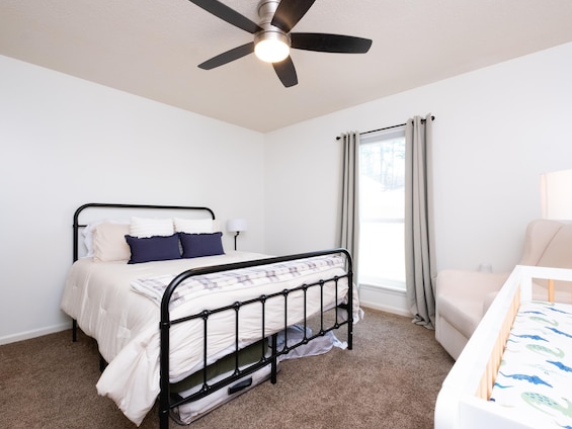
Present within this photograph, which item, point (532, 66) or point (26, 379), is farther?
point (532, 66)

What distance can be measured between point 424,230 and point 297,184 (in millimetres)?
1823

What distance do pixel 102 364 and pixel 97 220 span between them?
150 cm

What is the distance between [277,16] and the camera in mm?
1555

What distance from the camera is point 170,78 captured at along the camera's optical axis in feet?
9.03

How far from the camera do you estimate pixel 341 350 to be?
229cm

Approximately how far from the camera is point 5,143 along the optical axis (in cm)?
234

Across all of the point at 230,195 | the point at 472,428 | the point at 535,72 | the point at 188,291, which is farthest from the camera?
the point at 230,195

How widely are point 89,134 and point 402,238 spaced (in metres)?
3.49

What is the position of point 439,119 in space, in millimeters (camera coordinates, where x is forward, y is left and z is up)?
(2927, -1551, 959)

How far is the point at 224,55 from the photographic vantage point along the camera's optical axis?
6.21 ft

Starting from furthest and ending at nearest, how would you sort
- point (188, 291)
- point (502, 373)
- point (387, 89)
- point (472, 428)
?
1. point (387, 89)
2. point (188, 291)
3. point (502, 373)
4. point (472, 428)

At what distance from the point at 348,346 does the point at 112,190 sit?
2.77 metres

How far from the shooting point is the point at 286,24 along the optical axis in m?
1.63

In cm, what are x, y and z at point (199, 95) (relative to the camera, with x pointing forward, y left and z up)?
(315, 98, 134)

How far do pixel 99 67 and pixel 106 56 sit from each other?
25 cm

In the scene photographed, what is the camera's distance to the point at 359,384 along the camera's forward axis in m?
1.83

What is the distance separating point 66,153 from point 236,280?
2.35 metres

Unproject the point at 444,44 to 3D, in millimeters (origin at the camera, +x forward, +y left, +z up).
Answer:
(2277, -1246, 1344)

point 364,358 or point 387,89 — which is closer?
point 364,358

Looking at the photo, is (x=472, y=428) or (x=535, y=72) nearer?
(x=472, y=428)

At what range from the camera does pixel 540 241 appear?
7.13 feet

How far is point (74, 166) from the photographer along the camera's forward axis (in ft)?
8.85
